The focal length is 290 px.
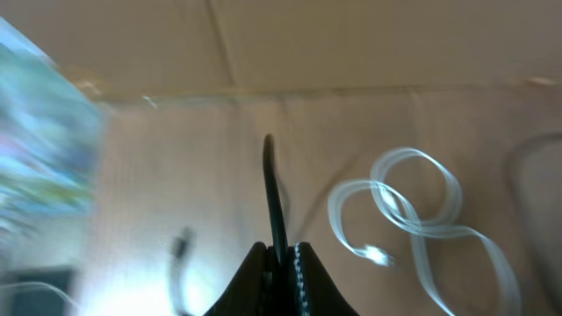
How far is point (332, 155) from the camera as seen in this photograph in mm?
399

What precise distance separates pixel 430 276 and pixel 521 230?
13.3 cm

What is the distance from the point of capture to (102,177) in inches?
15.70

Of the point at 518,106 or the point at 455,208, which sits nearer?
the point at 455,208

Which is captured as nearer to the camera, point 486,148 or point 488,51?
point 488,51

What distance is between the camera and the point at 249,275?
2.78 inches

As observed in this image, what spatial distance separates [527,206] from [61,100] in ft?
2.153

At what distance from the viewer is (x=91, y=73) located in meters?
0.357

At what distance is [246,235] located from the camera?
36.4cm

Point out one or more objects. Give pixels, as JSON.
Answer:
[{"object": "thin black cord", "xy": [273, 188]}]

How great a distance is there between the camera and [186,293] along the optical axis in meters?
0.341

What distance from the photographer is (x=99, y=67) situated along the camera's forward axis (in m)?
0.348

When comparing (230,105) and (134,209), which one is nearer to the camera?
(134,209)

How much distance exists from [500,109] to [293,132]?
1.007 feet

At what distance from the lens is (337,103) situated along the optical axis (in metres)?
0.429

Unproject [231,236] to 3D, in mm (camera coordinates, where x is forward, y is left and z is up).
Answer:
(364, 66, -100)

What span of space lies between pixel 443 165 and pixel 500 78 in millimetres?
156

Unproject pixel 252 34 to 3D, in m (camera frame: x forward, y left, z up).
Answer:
(0.311, 0.034, 0.136)
